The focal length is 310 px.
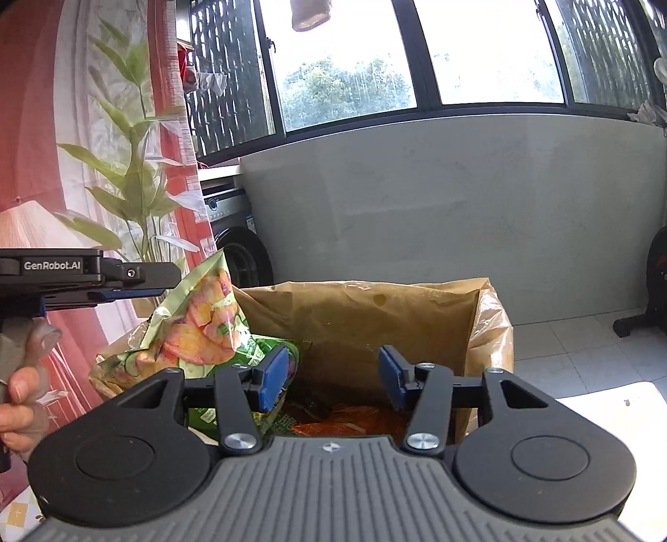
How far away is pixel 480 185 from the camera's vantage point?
1.15 meters

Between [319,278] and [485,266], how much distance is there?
30.72 inches

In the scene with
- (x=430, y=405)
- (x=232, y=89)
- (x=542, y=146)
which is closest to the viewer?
(x=430, y=405)

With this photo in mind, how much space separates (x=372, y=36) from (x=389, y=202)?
838 mm

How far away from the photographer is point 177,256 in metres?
0.68

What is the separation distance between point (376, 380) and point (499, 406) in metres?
0.23

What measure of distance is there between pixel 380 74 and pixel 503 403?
151.8 centimetres

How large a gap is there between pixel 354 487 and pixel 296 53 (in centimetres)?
167.7

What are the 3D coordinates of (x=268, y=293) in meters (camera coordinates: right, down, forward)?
(-0.068, 0.018, 0.329)

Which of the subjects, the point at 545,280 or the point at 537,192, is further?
the point at 545,280

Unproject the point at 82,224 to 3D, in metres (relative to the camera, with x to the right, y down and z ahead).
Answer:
(-0.476, -0.100, 0.447)

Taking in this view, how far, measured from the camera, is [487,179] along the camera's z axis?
3.726ft

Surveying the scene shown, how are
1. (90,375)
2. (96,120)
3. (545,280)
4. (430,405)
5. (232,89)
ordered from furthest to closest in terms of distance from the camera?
(232,89)
(545,280)
(96,120)
(90,375)
(430,405)

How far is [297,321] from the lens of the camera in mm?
302

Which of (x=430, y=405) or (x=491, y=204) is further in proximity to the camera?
(x=491, y=204)

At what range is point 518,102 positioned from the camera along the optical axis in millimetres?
1078

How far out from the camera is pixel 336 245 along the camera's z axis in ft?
4.67

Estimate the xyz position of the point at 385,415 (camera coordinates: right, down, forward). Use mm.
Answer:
(53, 137, 281)

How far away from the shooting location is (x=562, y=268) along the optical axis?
1162 millimetres

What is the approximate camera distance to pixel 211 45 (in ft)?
4.48

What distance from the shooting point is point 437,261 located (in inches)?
52.27

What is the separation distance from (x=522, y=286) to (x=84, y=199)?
160.3 centimetres

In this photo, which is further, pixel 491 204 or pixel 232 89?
pixel 232 89
